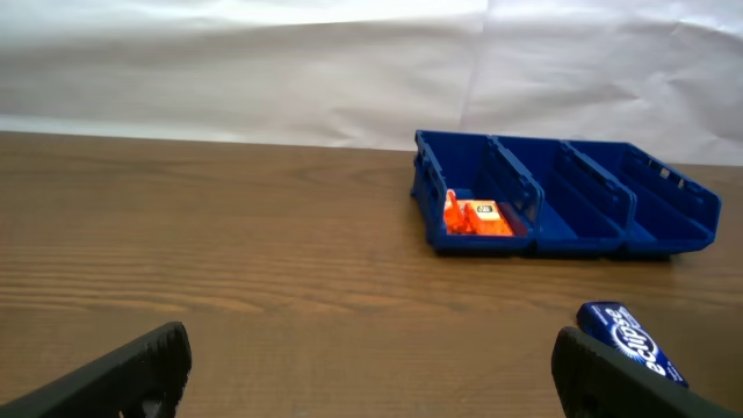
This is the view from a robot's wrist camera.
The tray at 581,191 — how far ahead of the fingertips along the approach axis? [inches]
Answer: approximately 13.9 inches
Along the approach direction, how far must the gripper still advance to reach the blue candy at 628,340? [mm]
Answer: approximately 154 millimetres
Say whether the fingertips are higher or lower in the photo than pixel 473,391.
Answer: higher
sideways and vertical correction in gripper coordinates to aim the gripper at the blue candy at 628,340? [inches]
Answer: 7.7 inches to the right, 5.7 inches down
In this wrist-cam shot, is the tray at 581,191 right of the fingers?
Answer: yes
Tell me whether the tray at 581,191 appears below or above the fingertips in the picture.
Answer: above
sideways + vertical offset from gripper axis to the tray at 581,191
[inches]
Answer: 9.3 inches to the right, 4.1 inches down
